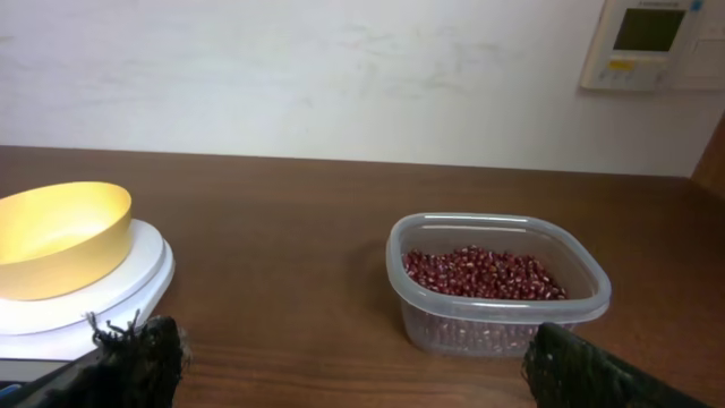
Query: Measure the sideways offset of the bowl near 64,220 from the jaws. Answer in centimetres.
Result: That's 27.5 centimetres to the left.
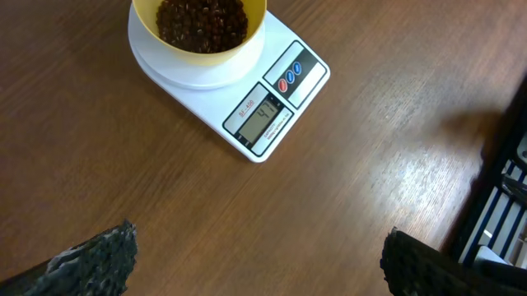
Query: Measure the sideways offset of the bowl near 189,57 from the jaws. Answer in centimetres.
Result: That's 6.7 centimetres to the left.
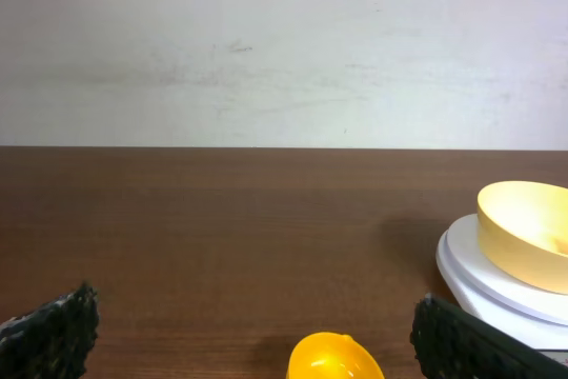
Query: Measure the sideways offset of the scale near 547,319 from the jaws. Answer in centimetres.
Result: That's 22.6 centimetres to the right.
